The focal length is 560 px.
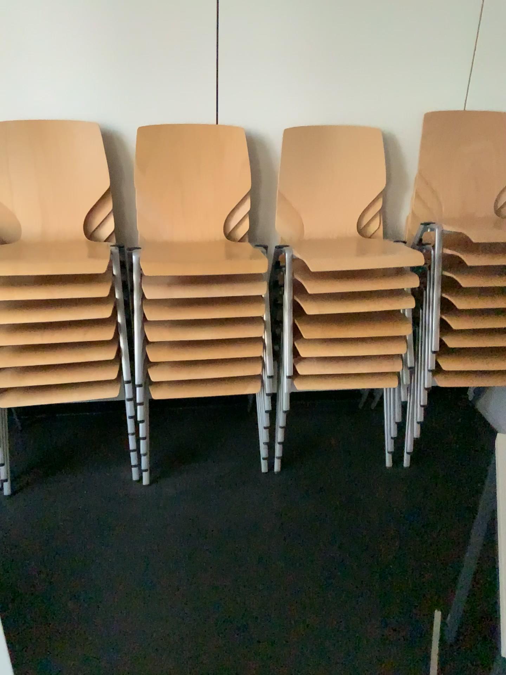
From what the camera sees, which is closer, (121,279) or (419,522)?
(121,279)

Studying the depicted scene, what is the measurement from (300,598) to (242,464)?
69 cm

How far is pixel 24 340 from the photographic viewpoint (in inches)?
75.2

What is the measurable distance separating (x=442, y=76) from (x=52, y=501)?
2.23 m

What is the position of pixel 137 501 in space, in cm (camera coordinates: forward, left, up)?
(213, 44, -65)

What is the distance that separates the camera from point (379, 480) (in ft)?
7.51

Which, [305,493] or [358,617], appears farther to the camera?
[305,493]

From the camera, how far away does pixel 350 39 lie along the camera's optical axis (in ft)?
6.91

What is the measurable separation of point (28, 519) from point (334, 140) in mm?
1829

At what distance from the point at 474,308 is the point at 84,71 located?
1.65 m

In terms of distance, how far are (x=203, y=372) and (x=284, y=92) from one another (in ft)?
3.66

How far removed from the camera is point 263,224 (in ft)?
7.76

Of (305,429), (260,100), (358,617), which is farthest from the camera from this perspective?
(305,429)

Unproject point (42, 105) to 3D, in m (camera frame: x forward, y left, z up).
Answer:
(2.06, 0.77, 0.83)

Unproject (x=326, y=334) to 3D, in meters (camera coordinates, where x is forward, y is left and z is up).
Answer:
(2.01, -0.27, -0.02)

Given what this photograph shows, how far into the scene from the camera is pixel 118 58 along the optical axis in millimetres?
2023

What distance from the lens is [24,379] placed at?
193cm

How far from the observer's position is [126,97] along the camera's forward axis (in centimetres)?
208

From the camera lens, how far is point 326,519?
2076mm

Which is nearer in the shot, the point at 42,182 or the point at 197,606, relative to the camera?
the point at 197,606

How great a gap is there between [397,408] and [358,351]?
0.48m

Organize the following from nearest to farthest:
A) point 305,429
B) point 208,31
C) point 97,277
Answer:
point 97,277, point 208,31, point 305,429

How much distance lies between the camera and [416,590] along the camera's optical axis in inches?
70.8
